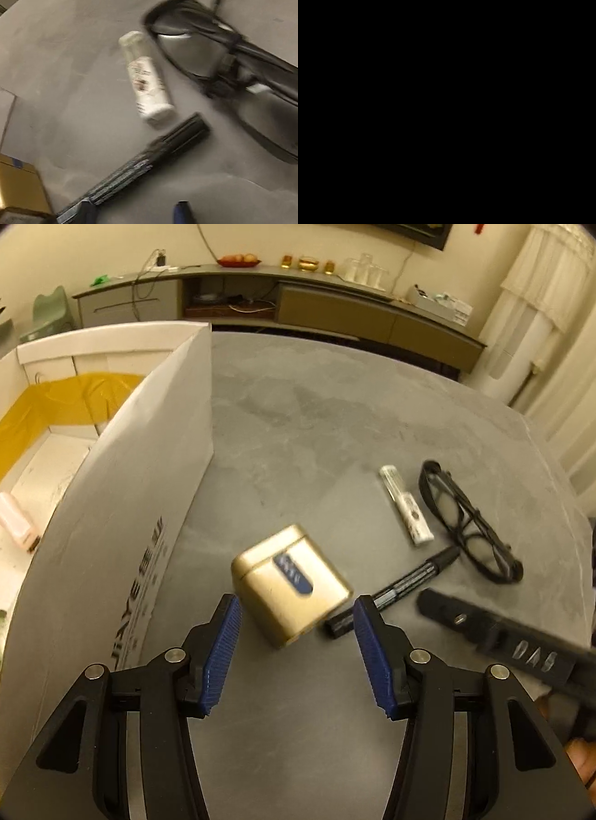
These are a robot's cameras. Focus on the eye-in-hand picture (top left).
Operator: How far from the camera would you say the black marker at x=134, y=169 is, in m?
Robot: Approximately 0.137 metres.
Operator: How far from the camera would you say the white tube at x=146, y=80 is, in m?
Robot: Approximately 0.152 metres.
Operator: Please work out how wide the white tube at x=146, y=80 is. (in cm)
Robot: Roughly 2.0 centimetres.
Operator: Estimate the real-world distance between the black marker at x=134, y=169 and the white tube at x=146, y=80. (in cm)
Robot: Looks like 5.6 centimetres.
